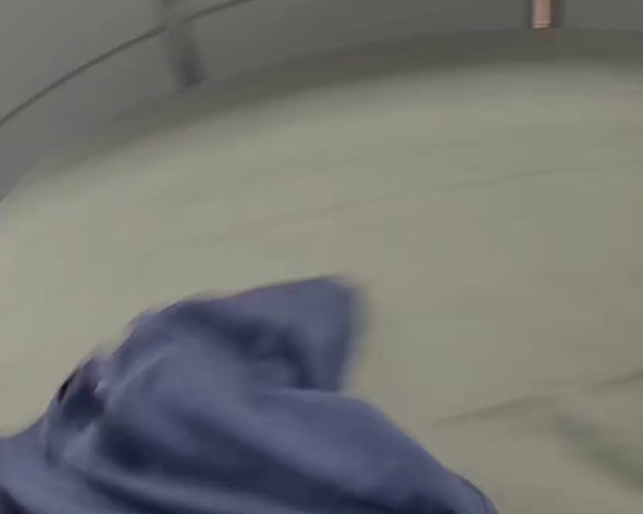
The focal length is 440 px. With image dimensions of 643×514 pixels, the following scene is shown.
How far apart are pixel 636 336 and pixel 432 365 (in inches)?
4.69

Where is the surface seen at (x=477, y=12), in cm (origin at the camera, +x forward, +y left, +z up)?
(109.0, -37.4, 71.2)

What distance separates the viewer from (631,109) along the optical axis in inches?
15.56

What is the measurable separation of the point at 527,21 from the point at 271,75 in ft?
2.700

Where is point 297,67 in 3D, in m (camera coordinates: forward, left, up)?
(0.730, 0.059, 0.322)

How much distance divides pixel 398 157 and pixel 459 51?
364 millimetres

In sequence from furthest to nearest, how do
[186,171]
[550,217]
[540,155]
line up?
[186,171] → [540,155] → [550,217]

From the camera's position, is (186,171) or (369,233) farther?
(186,171)

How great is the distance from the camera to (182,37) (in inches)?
46.55

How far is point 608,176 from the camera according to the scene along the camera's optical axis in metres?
0.308

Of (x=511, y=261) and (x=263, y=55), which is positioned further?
(x=263, y=55)

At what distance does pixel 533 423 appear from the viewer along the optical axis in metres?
0.181

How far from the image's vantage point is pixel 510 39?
2.160 ft

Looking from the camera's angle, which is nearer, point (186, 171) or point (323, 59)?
point (186, 171)

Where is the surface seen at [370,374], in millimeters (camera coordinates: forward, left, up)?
(232, -25, -63)

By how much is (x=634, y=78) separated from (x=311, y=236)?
1.622 feet

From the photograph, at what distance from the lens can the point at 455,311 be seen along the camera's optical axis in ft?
0.808

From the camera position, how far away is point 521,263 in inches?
10.21

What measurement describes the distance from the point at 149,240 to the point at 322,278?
0.666ft

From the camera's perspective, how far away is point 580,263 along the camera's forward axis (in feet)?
0.808

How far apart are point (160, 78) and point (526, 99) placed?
114.3cm

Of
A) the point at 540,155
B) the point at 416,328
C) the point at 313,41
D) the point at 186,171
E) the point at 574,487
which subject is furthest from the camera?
the point at 313,41

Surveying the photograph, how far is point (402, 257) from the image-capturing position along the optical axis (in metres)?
0.293
